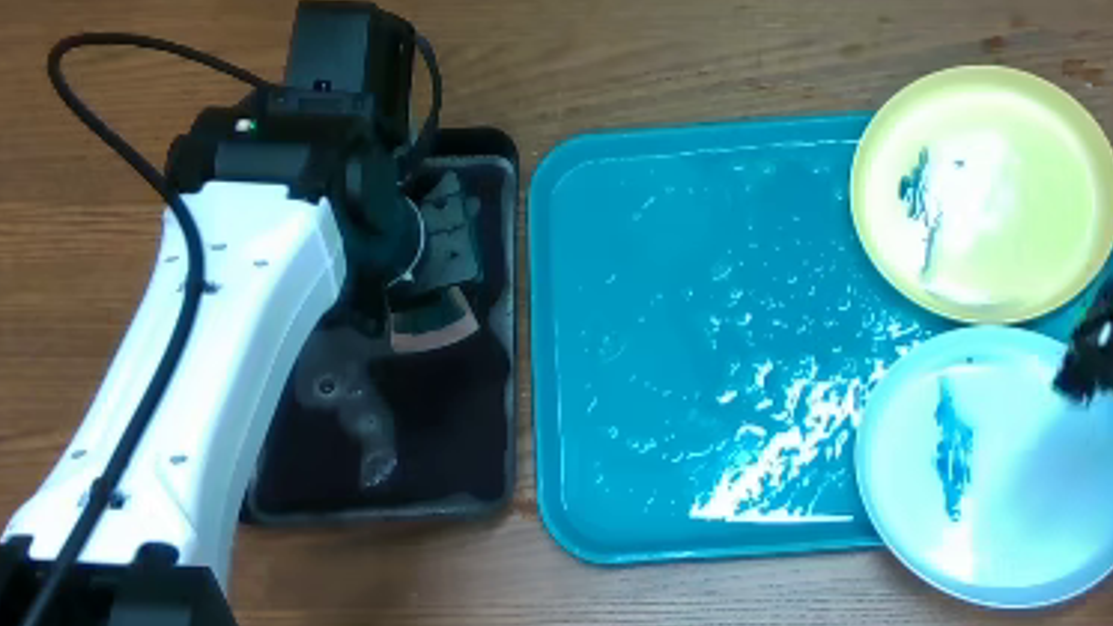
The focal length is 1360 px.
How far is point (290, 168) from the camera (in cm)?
55.8
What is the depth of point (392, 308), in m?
0.749
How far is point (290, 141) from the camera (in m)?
0.570
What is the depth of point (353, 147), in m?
0.585
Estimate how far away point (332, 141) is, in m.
0.570
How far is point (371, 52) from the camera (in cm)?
65.7
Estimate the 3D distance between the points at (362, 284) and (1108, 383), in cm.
37.8
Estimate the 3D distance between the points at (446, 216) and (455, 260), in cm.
2.6
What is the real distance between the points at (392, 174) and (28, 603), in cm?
24.4
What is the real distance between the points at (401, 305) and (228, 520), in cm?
28.8
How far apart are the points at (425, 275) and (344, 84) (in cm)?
14.2
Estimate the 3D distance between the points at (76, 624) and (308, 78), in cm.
27.7
